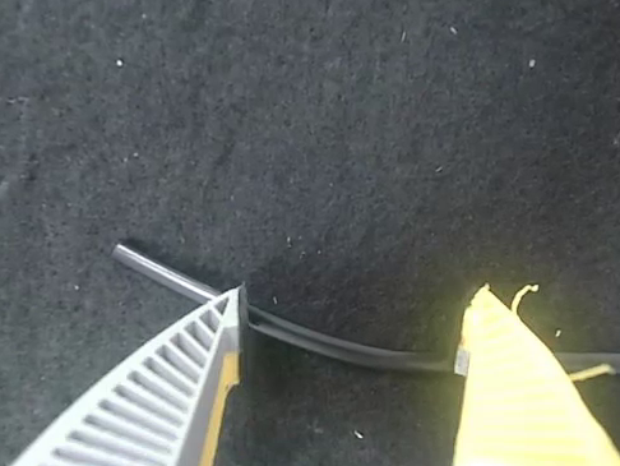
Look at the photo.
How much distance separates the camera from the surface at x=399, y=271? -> 13.3 cm
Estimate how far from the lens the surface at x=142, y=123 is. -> 12.9 cm
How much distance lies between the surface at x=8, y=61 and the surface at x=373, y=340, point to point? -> 10.2 cm
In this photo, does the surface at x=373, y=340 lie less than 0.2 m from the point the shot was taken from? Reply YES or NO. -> YES
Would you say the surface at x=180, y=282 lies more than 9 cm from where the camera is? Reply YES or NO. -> YES
